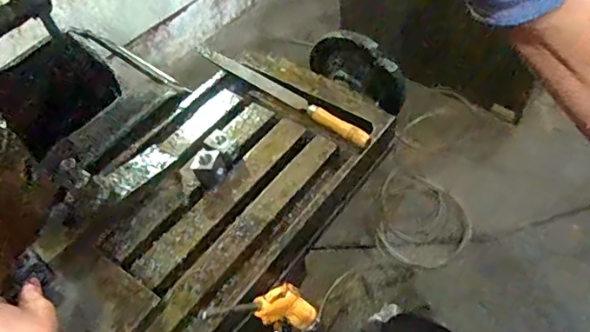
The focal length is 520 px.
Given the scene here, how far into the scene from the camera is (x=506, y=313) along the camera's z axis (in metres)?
1.422

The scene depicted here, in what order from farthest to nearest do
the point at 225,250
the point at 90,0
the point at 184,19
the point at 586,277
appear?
1. the point at 184,19
2. the point at 90,0
3. the point at 586,277
4. the point at 225,250

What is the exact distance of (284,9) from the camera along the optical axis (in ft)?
8.122

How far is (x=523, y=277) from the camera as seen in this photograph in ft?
4.793

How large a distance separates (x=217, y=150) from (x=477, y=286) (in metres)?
1.140

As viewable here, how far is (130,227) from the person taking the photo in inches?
21.10

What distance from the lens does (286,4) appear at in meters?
2.474

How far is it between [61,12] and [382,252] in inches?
50.69

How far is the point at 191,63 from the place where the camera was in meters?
2.128

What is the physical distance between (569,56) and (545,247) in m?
1.333

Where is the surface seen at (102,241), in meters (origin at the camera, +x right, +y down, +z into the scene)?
(-0.194, 0.076, 0.520)

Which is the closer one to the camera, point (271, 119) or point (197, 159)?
point (197, 159)

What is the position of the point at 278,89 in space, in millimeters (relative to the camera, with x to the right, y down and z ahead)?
(-20, -96, 651)

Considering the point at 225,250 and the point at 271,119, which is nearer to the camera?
the point at 225,250

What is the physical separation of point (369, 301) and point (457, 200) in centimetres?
49.0

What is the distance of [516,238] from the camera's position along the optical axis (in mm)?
1498

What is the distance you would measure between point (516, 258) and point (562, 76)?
51.47 inches

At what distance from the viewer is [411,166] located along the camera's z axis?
1615 millimetres

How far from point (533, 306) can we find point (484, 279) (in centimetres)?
14.1

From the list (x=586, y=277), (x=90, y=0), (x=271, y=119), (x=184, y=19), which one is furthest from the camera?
(x=184, y=19)

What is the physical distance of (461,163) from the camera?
5.182ft

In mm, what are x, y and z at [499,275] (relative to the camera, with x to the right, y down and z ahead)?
(581, 314, 1472)
